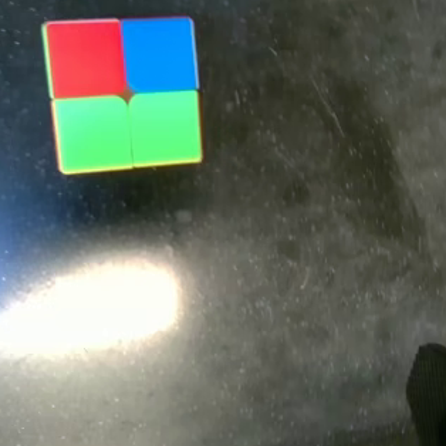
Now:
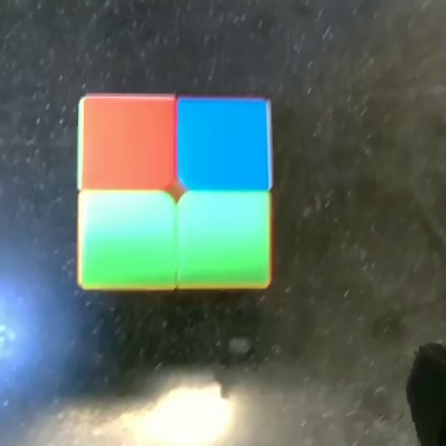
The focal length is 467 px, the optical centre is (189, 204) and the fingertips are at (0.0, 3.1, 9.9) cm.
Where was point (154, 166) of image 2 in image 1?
[107, 77]
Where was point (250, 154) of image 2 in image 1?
[181, 62]
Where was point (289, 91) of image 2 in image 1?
[209, 5]
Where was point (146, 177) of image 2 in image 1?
[102, 85]
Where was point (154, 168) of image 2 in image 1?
[107, 78]
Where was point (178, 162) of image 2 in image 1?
[126, 72]
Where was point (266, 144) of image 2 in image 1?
[192, 53]
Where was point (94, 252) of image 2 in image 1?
[68, 145]
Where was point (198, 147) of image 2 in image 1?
[140, 59]
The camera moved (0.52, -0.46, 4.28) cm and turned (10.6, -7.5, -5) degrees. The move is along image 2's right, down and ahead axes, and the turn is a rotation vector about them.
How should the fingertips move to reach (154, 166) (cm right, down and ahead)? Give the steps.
In image 1: (107, 77)
Lens distortion: small
Corrected for the turn = (107, 77) rotated by (-10.6, 7.5, 5) degrees = (178, 164)
Parallax in x = 178 - 154 = 24 px
Pixels from centre = 178 - 189 = -11 px
Depth = (focal length * move right - pixels from centre * move ahead) / parallax = (467 * 0.52 - (-11) * 4.28) / 24 = (242.84 - (-47.08)) / 24 = 289.92 / 24 = 12.1 cm
Right of the camera = (x - centre x) * depth / focal length = (154 - 189) * 12.1 / 467 = -0.9 cm
Down from the camera = (y - centre y) * depth / focal length = (166 - 204) * 12.1 / 467 = -1.0 cm
From the fingertips = (right, down, depth) - fingertips = (-0.9, -1.0, 12.1) - (0.0, 3.1, 9.9) = (-0.9, -4.1, 2.2) cm
Between the fingers? no
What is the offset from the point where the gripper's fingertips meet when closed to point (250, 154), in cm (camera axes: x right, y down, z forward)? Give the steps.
In image 1: (181, 62)
Lens distortion: small
Corrected for the turn = (181, 62) rotated by (-10.6, 7.5, 5) degrees = (250, 154)
Parallax in x = 250 - 250 = 0 px, too small to triangulate
Estimated depth: about 12.2 cm
Right of the camera = (x - centre x) * depth / focal length = (250 - 189) * 12.2 / 467 = 1.6 cm
Down from the camera = (y - centre y) * depth / focal length = (154 - 204) * 12.2 / 467 = -1.3 cm
From the fingertips = (right, down, depth) - fingertips = (1.6, -1.3, 12.2) - (0.0, 3.1, 9.9) = (1.6, -4.4, 2.3) cm
Between the fingers? no
